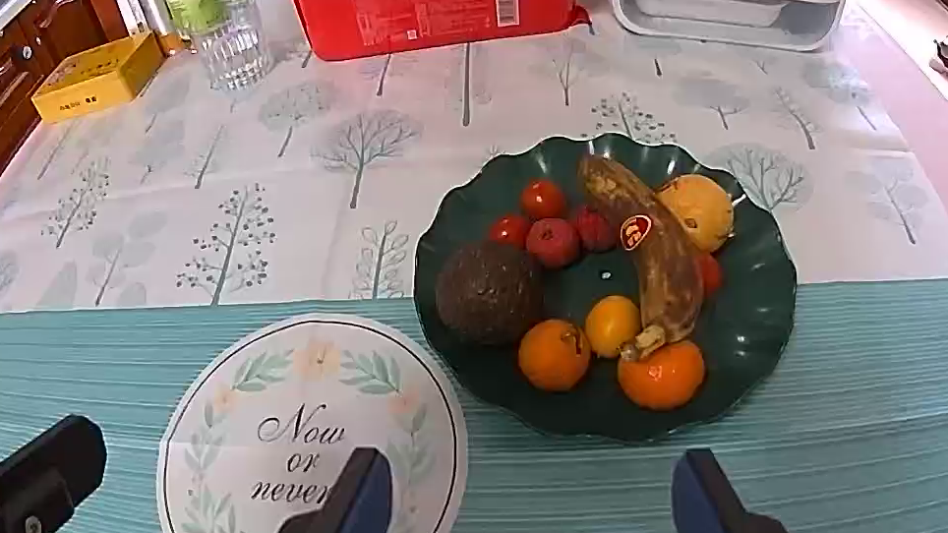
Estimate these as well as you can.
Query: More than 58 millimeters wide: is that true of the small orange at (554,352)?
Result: No.
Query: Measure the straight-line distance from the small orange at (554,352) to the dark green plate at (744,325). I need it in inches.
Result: 5 inches.
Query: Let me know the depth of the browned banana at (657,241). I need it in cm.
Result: 33 centimeters.
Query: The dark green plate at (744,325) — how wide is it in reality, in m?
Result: 0.24 meters.
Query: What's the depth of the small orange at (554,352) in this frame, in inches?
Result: 13 inches.
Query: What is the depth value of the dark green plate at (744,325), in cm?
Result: 35 centimeters.
